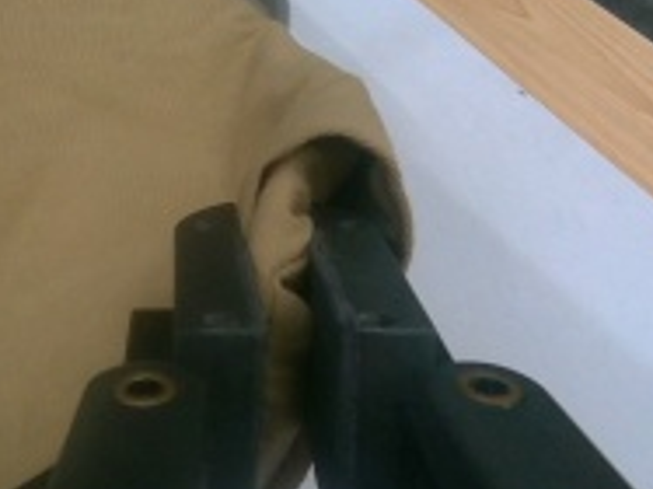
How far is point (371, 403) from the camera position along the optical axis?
7.7cm

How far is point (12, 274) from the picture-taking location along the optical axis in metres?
0.164

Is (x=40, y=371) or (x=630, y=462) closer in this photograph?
(x=40, y=371)

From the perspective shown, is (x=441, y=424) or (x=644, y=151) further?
(x=644, y=151)

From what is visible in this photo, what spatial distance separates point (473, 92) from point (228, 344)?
0.316 m

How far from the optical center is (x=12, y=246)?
6.58 inches

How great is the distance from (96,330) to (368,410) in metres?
0.102

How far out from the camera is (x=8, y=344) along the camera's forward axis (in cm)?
15.8

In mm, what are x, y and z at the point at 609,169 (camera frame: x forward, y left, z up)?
(350, -120, 33)

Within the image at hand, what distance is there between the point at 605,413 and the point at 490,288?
0.059 meters

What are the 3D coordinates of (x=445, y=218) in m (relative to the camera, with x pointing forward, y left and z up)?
(0.327, -0.048, 0.011)

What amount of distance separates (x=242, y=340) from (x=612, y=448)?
0.773 ft

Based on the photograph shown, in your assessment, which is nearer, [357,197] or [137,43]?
[357,197]

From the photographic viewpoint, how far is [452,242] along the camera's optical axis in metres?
0.321

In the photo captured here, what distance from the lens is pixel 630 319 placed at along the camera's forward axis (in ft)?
1.008

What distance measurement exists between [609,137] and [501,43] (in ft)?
0.254

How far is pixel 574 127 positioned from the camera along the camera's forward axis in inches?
15.35

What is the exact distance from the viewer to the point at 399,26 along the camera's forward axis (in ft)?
1.290

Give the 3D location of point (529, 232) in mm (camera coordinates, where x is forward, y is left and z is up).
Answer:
(327, -81, 5)

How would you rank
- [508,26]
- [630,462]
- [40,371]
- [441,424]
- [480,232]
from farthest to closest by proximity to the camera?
[508,26], [480,232], [630,462], [40,371], [441,424]

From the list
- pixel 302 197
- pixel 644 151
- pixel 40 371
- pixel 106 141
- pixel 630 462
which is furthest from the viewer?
pixel 644 151

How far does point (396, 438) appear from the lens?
78mm

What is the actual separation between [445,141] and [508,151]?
27 millimetres
